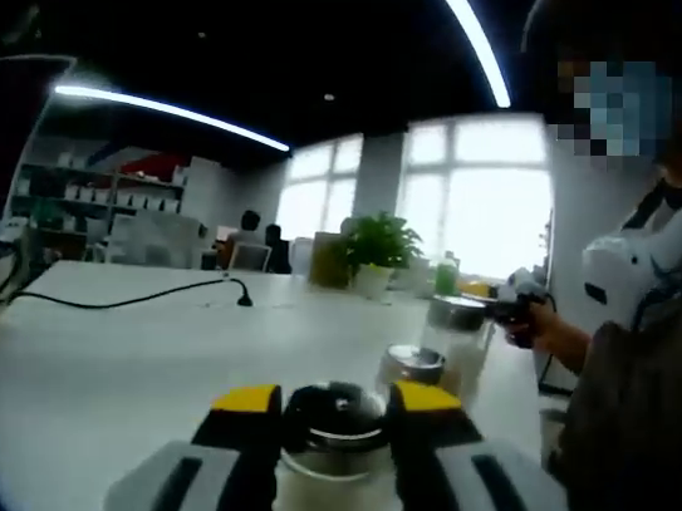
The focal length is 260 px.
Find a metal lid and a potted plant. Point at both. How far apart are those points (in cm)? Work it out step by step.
Metal lid: at (462, 314), depth ≈ 21.3 cm
Potted plant: at (378, 241), depth ≈ 110.1 cm
Gap across the image ≈ 17.3 cm
Depth gap = 110.1 − 21.3 = 88.8 cm
Distance = √(gap across the image² + depth gap²) = √(17.3² + 88.8²) = 90.5 cm
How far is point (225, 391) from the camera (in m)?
0.225
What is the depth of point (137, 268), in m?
0.781
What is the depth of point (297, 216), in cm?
409.4
